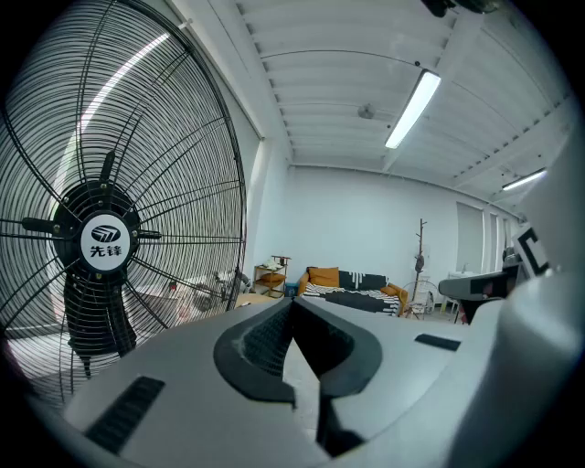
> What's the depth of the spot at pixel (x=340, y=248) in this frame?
about 2.51 m
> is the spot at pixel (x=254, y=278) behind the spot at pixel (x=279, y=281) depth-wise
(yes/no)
no
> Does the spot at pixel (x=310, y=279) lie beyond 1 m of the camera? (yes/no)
yes
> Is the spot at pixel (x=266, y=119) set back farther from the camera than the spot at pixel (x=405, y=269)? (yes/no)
no
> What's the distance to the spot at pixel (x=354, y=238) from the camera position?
about 2.48 m
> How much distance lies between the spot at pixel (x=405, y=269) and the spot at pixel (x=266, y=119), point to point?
about 3.52 m
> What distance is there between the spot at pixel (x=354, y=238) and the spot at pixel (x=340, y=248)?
about 0.33 m
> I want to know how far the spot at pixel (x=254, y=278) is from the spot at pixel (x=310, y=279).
about 1.04 m
